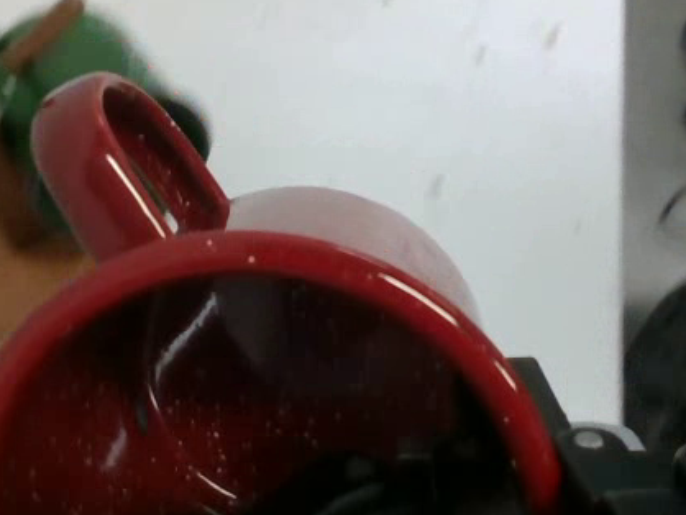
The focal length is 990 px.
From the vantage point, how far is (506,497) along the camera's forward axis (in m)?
0.131

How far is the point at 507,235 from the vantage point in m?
0.552

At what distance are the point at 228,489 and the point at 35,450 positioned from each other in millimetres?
56

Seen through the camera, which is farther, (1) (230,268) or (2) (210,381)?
(2) (210,381)

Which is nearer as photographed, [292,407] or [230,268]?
[230,268]

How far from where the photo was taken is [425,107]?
585 mm

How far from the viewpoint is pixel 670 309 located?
4.674 ft

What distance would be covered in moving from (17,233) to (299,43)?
0.672 feet

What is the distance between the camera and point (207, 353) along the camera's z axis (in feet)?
0.710

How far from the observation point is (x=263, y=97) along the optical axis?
0.580m

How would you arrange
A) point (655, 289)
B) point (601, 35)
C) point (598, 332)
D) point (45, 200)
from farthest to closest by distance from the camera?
1. point (655, 289)
2. point (601, 35)
3. point (598, 332)
4. point (45, 200)

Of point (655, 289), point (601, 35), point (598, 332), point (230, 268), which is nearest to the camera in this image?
point (230, 268)

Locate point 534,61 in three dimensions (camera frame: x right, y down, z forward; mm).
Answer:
(115, -118, 606)

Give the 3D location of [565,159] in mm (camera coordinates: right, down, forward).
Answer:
(128, -56, 577)

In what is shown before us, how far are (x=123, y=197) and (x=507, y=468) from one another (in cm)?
7.5

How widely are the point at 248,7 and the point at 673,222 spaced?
1.149 metres

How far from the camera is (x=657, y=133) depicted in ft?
5.478

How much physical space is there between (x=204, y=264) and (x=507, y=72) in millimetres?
489

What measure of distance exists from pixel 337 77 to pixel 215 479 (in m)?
0.406

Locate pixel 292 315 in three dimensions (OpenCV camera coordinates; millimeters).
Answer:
(-11, 13, 217)

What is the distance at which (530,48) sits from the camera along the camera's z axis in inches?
24.01

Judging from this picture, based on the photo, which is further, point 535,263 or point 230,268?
point 535,263

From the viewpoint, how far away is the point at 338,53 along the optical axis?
1.961ft
